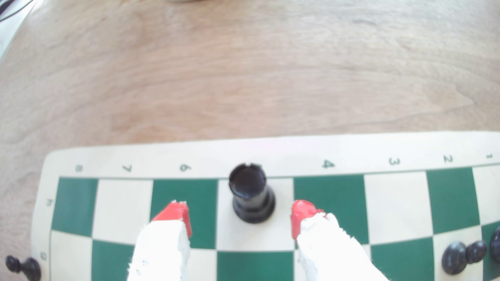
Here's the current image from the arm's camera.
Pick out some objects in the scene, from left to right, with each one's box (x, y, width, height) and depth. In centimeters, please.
green and white chessboard: [32, 132, 468, 149]; 15.3 cm
black chess pawn: [229, 164, 46, 59]; 13.4 cm
black chess pawn: [442, 241, 45, 34]; 12.5 cm

